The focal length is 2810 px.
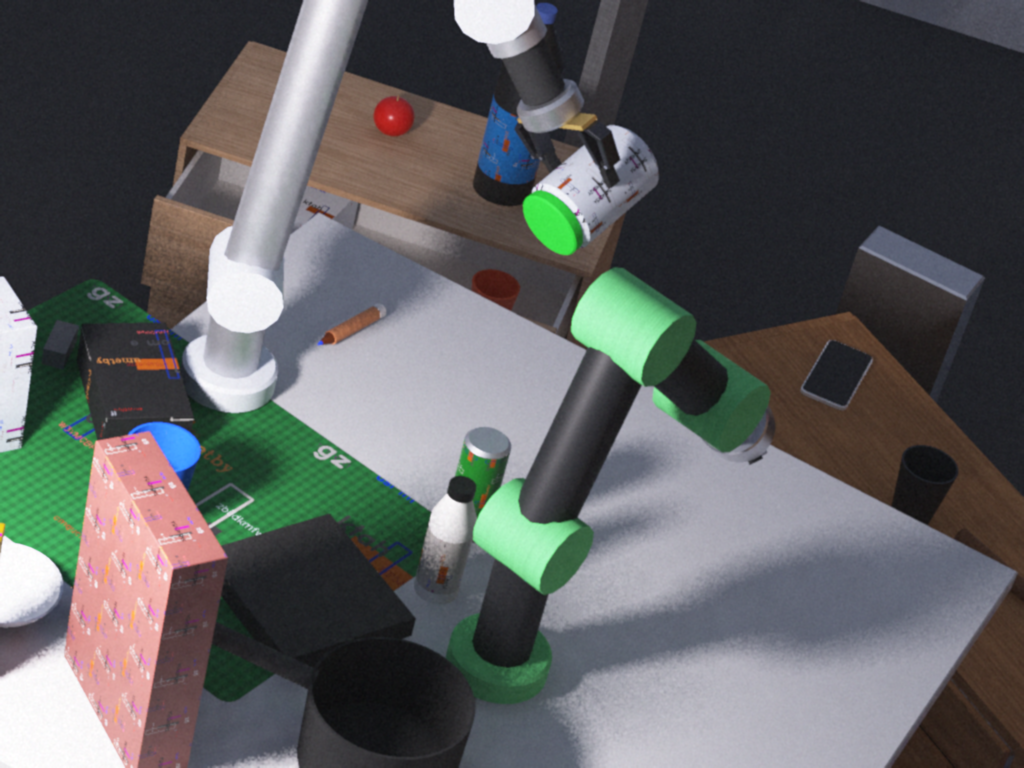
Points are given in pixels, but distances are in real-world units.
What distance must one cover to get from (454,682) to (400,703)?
87 millimetres

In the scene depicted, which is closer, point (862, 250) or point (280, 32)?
point (862, 250)

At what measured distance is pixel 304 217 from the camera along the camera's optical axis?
13.488ft

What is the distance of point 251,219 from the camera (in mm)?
3117

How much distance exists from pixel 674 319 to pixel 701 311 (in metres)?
2.383

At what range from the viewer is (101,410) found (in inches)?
123.86

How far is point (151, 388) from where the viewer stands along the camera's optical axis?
10.412 ft

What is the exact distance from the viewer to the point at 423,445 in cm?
328.5

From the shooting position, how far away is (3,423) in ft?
10.161

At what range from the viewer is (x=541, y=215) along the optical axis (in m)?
3.110

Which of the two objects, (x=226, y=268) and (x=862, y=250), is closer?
(x=226, y=268)

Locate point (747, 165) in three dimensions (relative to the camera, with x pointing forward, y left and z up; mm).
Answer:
(5546, -465, 431)

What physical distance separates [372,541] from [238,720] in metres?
0.329

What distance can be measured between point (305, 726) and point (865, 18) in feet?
11.827

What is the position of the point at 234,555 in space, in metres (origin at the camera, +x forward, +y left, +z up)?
(3.032, 0.300, -0.185)

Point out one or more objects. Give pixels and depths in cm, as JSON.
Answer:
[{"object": "bottle", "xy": [447, 543], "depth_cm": 302.4}, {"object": "marker", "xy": [353, 324], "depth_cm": 340.8}]

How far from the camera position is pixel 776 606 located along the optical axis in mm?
3193

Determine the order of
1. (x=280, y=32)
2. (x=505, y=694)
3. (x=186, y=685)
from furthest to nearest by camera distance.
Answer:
(x=280, y=32) → (x=505, y=694) → (x=186, y=685)
